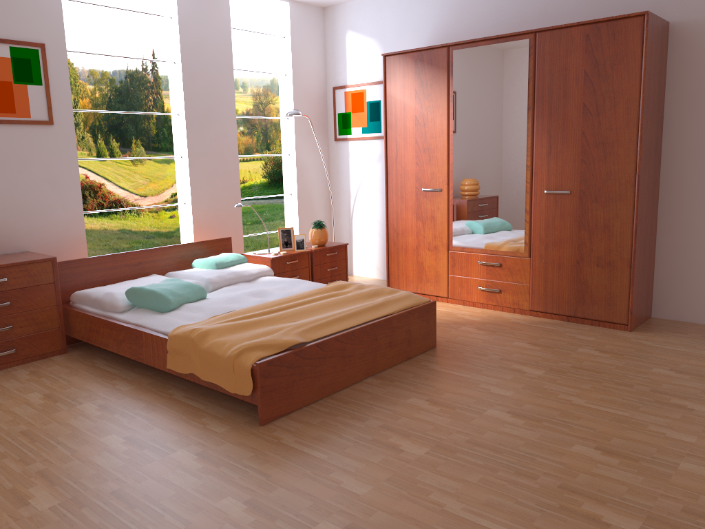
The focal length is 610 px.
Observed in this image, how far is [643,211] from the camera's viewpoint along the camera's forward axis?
13.0 feet

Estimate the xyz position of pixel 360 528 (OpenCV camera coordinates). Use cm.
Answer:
(3, 85, 197)

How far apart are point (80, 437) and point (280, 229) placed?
262 centimetres

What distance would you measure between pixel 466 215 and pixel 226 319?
218 cm

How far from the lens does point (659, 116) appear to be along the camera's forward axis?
4031 millimetres

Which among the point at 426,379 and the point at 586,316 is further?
the point at 586,316

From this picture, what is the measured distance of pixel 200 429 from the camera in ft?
8.94

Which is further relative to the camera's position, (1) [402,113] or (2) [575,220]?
(1) [402,113]

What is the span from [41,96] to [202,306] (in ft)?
5.91

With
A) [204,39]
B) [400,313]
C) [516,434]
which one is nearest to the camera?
[516,434]

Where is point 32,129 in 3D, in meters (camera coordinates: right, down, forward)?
(-2.09, -0.88, 3.97)

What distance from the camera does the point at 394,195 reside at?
16.7 feet

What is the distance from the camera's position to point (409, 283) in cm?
513

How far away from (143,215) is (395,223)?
10.5 feet

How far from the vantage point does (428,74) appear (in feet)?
15.4

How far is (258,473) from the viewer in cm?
233

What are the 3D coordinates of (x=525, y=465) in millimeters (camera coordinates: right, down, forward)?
(663, 769, 2338)

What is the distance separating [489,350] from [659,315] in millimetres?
1476

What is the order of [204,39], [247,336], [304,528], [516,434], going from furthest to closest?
[204,39] > [247,336] > [516,434] > [304,528]

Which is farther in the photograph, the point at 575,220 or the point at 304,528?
the point at 575,220

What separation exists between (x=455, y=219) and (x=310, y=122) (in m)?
1.67

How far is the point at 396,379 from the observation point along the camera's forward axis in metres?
3.27

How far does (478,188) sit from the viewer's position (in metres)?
4.56
